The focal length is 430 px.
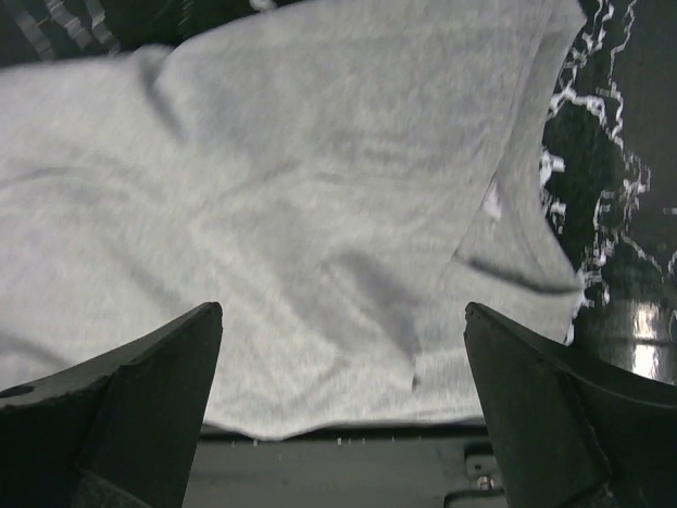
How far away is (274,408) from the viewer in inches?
14.74

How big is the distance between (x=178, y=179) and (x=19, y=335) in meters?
0.258

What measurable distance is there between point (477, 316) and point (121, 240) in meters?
0.273

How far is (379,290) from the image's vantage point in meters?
0.288

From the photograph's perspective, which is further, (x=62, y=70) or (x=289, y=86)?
(x=62, y=70)

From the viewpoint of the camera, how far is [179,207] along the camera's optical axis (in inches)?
11.40

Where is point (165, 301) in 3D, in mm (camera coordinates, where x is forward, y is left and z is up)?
(336, 136, -37)

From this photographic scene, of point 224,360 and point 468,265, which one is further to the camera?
point 224,360

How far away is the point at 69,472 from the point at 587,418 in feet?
0.289

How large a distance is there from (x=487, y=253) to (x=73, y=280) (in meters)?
0.319

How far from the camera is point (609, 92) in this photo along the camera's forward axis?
0.677ft

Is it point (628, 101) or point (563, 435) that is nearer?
point (563, 435)

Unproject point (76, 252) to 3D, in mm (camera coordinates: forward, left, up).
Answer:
(329, 202, 1)

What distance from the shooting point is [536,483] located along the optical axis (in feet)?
0.308

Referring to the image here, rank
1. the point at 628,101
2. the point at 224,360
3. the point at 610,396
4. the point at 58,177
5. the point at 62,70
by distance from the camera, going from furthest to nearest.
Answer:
the point at 224,360
the point at 58,177
the point at 62,70
the point at 628,101
the point at 610,396

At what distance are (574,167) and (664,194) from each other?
0.051 m

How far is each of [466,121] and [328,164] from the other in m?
0.081

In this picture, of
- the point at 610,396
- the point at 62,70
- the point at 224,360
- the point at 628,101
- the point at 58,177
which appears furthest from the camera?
the point at 224,360

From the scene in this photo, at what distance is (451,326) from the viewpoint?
29.4 cm

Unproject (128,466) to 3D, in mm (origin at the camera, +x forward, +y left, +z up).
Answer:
(87, 43, -44)

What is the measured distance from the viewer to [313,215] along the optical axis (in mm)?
272

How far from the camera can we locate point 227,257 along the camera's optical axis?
0.990 ft

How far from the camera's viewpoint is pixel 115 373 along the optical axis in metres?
0.087
